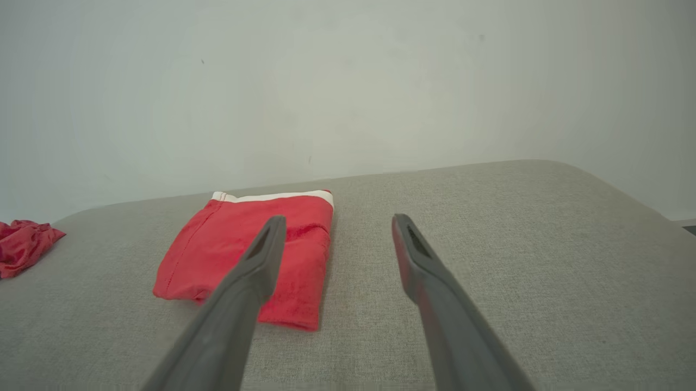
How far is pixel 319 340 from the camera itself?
0.21m

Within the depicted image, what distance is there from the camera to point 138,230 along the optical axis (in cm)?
40.1

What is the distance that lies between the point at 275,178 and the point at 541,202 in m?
0.56

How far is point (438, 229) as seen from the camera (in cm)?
29.7

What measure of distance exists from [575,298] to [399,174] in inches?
12.00

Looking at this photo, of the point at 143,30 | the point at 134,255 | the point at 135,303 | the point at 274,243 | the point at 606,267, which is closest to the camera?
the point at 274,243

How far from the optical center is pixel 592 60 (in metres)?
0.49

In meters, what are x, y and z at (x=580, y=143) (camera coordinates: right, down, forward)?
(0.510, -0.157, 0.566)

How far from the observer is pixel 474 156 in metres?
0.60

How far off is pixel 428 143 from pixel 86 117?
84.5 cm

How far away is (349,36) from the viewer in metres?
0.51

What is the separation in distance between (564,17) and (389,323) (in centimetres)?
63.1

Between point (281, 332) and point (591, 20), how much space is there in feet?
2.37

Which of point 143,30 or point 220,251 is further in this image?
point 143,30

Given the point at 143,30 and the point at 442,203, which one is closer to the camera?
the point at 442,203

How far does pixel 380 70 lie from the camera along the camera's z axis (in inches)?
21.14

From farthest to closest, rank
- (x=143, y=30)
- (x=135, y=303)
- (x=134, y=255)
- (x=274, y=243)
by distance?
1. (x=143, y=30)
2. (x=134, y=255)
3. (x=135, y=303)
4. (x=274, y=243)

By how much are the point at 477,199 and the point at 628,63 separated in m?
0.49

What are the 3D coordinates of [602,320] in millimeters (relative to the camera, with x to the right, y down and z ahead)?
(187, 79, 187)

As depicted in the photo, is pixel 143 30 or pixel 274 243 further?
pixel 143 30

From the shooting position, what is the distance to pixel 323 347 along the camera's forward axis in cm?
20.4

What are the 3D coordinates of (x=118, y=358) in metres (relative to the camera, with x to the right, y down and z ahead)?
(-0.199, 0.125, 0.220)

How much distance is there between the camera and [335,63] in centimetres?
53.8
